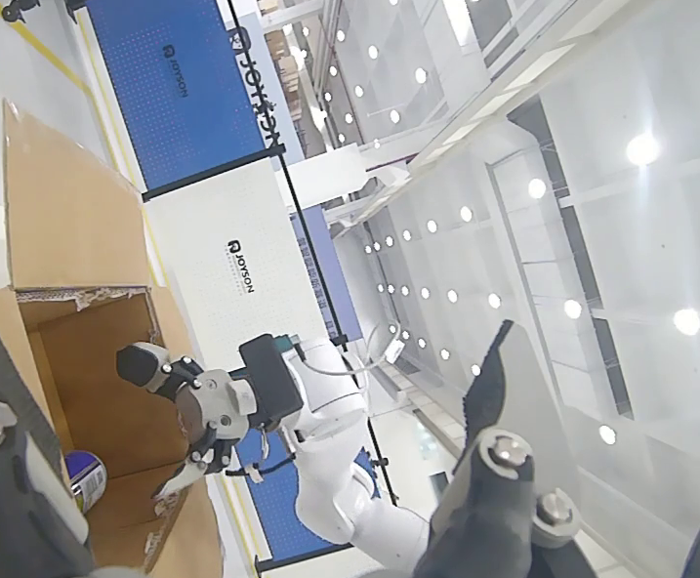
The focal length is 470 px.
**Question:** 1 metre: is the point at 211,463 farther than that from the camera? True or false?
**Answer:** false

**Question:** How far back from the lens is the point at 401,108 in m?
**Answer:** about 6.91 metres

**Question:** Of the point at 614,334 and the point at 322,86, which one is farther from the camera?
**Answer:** the point at 322,86

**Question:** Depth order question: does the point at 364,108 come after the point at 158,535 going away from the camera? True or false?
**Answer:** true

